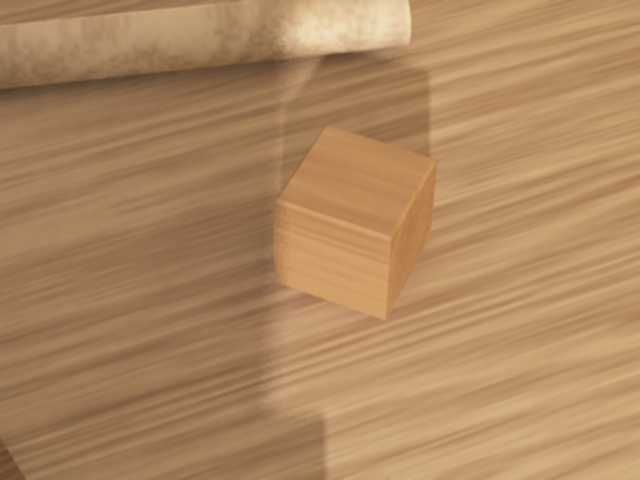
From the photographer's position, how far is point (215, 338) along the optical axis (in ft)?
1.612

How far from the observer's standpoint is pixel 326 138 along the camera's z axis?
49.8 centimetres

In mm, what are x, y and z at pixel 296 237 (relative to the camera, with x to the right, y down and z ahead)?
(-8, -1, 486)

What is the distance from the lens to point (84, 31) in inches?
22.21

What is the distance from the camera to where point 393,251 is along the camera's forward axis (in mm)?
474

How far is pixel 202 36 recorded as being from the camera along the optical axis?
569mm

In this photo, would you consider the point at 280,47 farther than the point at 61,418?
Yes

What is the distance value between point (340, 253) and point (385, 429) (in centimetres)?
6.1

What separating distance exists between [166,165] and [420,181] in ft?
0.373

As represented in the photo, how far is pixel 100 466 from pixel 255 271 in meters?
0.096

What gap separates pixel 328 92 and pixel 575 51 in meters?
0.107

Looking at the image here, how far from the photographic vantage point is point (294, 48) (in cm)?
57.8

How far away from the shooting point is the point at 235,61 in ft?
1.900

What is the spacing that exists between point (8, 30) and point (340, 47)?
133mm

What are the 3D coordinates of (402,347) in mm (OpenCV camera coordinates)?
(28, 37, 489)

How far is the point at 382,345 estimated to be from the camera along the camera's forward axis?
49.0cm

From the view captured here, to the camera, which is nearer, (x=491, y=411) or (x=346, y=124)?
(x=491, y=411)

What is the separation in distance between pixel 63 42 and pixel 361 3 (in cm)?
12.0

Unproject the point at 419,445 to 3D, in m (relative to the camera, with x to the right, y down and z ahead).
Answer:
(0.032, 0.066, 0.462)

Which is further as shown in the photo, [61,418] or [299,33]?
[299,33]

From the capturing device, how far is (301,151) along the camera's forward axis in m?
0.555
